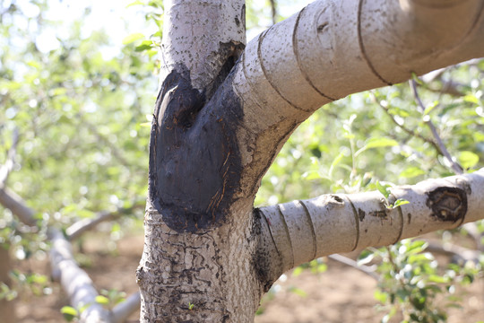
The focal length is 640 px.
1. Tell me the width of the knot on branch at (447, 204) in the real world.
4.0 centimeters
